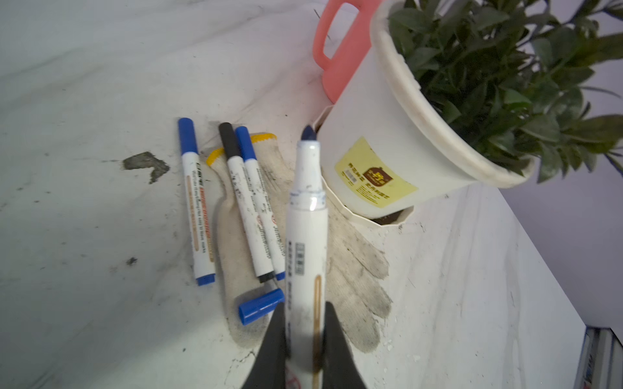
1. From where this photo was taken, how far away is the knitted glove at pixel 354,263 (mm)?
approximately 228 mm
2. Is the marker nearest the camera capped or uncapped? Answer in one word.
Uncapped
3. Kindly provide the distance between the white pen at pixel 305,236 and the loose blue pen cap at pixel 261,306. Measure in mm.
approximately 130 mm
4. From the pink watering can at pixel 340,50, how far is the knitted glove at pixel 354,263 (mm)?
approximately 255 mm
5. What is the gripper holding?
A white marker pen
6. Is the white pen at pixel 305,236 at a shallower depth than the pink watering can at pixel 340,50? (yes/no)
yes
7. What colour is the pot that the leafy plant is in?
The plant pot is white.
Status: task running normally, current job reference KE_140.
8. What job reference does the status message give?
KE_140
